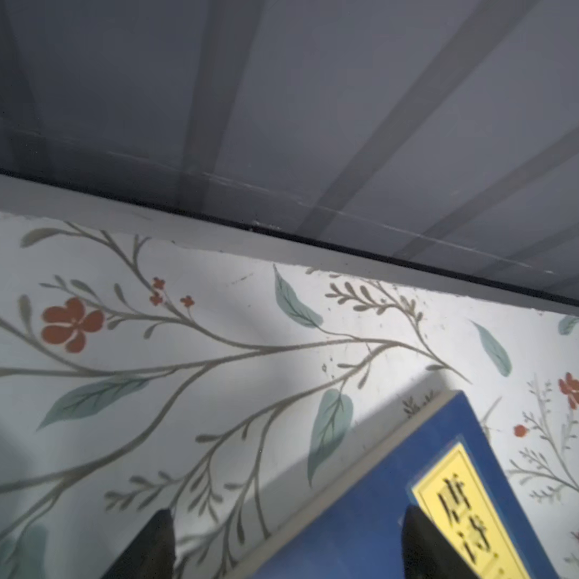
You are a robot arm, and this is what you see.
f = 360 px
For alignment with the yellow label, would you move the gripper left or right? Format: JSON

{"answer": "right"}

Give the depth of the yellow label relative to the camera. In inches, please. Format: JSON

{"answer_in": 5.3}

